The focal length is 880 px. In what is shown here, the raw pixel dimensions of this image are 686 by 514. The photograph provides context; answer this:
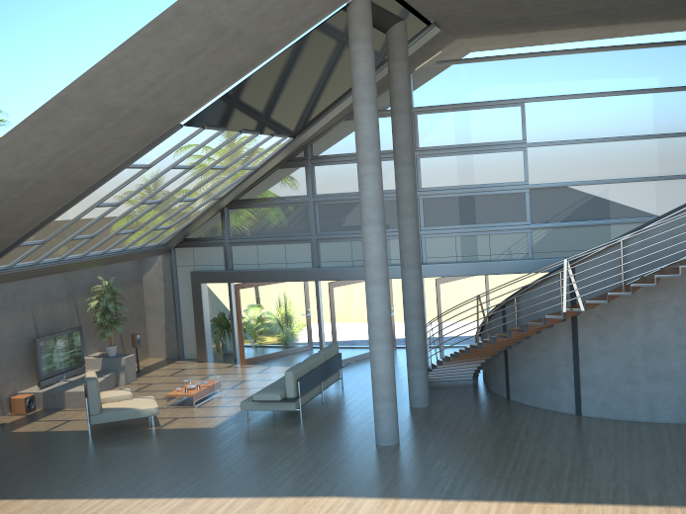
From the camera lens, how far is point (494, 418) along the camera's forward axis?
1477cm

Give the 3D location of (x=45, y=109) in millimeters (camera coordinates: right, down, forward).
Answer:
(-3650, -1816, 11011)

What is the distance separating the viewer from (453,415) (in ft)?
49.8

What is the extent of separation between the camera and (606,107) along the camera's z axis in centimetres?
1852

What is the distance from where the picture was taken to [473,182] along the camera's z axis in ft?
63.2

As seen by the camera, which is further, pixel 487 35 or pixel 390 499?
pixel 487 35

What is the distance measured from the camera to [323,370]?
1683 cm

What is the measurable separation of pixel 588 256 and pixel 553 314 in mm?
1278

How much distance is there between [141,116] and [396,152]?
15.4 feet

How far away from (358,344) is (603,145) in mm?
7192

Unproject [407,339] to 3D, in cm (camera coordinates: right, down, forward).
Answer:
(117, 150, 1589)

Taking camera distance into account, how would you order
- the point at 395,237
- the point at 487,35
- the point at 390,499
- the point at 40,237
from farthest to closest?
the point at 395,237 → the point at 487,35 → the point at 40,237 → the point at 390,499

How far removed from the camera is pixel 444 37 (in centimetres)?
1823

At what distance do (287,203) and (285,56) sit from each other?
7141mm

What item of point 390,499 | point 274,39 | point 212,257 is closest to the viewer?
point 390,499

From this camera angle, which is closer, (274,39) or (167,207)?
(274,39)

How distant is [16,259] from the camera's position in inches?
637

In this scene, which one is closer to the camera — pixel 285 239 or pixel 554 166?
pixel 554 166

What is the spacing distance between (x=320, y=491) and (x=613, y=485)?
152 inches

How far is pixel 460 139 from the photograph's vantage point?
1925cm

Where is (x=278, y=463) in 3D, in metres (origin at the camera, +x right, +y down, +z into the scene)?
(-0.96, 3.10, 13.25)

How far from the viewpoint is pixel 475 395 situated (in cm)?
1646

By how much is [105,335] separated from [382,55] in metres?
8.87
